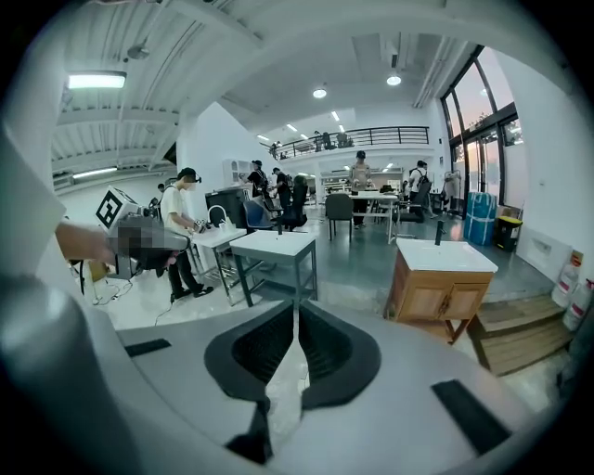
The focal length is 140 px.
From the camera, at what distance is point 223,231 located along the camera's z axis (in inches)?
62.95

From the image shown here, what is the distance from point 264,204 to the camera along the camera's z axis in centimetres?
248.0

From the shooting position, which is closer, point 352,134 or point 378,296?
point 378,296

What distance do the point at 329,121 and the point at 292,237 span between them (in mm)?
6774

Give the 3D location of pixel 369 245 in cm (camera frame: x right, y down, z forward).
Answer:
(109.1, 19.0, 205.5)

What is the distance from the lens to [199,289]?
1528mm

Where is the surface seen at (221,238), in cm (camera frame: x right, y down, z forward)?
(-79.9, 5.8, 132.6)

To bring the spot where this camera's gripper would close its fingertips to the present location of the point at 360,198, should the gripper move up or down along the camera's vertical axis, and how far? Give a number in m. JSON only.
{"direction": "up", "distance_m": 0.590}

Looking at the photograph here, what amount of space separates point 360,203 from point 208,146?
359.3cm

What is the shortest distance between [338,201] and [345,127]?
5.70 meters

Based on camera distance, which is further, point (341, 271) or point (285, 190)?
point (285, 190)

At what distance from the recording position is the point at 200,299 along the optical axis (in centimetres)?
150.1

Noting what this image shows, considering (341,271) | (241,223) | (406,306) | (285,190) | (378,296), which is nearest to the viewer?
(406,306)

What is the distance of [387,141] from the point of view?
483.9 centimetres

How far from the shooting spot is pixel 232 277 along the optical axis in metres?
1.68

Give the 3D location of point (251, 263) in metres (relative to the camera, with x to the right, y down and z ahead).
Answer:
(-0.556, 0.348, 1.572)

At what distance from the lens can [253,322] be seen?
0.07 meters

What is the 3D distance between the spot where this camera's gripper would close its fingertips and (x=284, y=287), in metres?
1.47

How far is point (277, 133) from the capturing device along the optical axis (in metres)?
6.01

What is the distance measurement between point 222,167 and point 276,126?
14.502ft

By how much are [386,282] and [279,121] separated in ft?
24.27

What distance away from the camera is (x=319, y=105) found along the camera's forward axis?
16.117 ft

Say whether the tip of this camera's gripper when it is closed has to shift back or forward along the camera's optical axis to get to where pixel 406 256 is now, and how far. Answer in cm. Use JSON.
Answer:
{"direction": "forward", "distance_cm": 61.0}

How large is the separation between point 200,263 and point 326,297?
6.675 ft

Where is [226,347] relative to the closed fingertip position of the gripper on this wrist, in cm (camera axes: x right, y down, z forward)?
(-2.6, -0.2, -5.8)

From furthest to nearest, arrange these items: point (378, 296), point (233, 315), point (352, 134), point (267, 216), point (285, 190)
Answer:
1. point (352, 134)
2. point (285, 190)
3. point (267, 216)
4. point (378, 296)
5. point (233, 315)

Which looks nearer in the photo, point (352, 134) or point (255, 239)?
point (255, 239)
